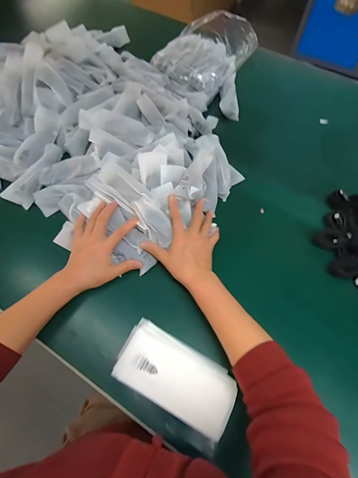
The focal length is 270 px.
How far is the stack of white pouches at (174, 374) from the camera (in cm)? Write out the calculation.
Endpoints: (124, 342), (230, 415)
Real size ≈ 19.4 cm
Apparent size = √((230 - 124)² + (415 - 342)²) = 129 px
Depth = focal length × real size / apparent size = 270 × 19.4 / 129 = 40.6 cm
